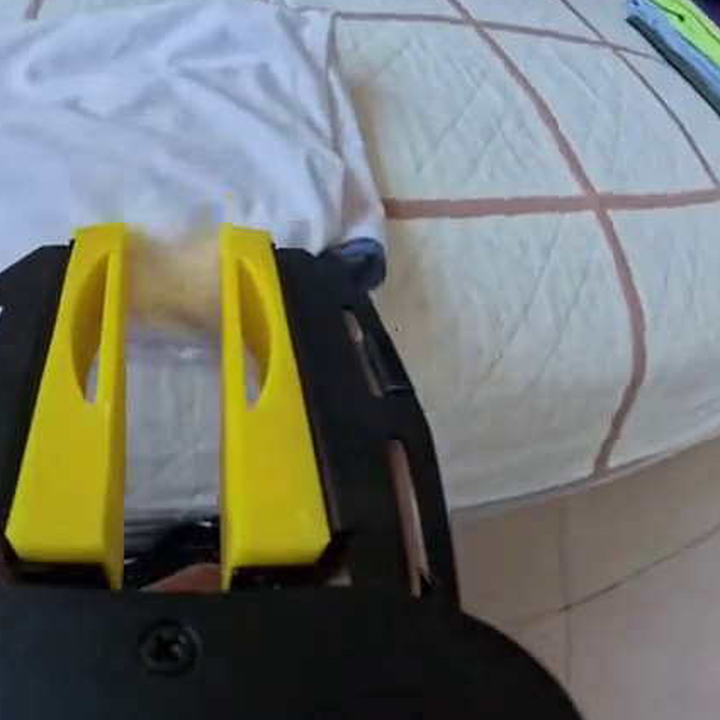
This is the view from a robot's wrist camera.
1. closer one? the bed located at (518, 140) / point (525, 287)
Point (525, 287)
